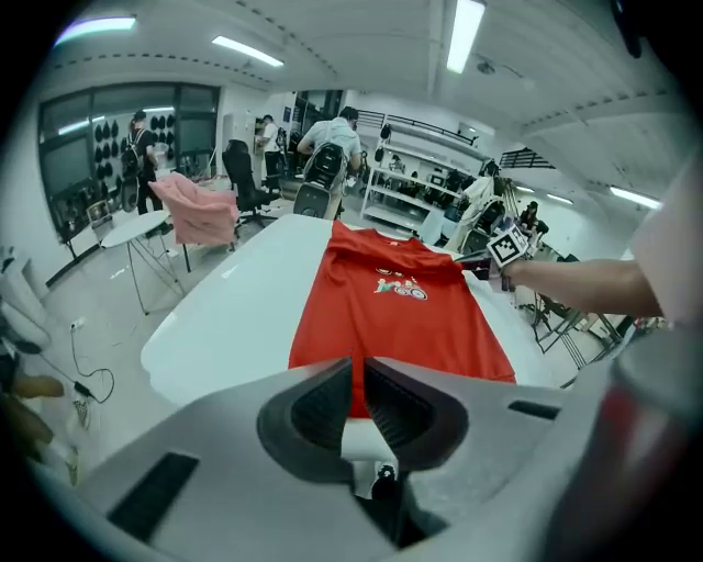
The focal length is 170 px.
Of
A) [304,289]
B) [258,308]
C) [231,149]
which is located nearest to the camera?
[258,308]

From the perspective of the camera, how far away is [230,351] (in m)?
0.181

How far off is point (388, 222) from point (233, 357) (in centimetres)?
353.5

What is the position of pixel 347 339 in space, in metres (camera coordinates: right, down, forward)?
(-0.010, 0.089, 0.228)

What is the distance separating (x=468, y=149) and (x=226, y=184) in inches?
180.79

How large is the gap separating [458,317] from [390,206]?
398.7 centimetres

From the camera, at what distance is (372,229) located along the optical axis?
0.520m

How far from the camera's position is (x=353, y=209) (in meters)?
3.580

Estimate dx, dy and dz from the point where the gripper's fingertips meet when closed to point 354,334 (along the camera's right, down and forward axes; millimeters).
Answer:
(-9, 30, 126)

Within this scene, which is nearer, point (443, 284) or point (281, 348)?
point (281, 348)

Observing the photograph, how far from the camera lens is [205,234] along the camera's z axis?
1124 mm

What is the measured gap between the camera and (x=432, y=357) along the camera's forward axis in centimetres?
22.4

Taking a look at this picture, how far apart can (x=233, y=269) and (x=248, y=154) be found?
5.945 ft

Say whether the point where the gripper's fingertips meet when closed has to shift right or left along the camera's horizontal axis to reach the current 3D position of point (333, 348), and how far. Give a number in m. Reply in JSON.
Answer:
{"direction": "left", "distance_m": 0.037}

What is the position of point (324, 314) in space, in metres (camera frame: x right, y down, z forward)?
(-0.047, 0.058, 0.252)

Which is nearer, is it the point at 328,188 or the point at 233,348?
the point at 233,348

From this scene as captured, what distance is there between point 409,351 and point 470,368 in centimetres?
11.4

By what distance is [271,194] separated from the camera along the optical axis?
1878 mm

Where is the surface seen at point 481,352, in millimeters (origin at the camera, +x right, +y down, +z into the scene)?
(228, 136, 240)

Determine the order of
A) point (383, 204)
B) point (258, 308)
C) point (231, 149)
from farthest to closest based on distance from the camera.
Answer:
point (383, 204), point (231, 149), point (258, 308)

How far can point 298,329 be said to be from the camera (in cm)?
22.9

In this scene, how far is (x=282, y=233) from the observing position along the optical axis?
461 mm

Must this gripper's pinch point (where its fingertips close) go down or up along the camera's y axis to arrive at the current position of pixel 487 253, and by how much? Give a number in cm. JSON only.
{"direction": "up", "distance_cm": 11.6}

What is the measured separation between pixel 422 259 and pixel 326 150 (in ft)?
4.470

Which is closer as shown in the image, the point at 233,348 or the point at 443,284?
the point at 233,348

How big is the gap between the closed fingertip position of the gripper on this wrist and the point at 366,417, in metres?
0.122

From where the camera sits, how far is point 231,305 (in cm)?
23.5
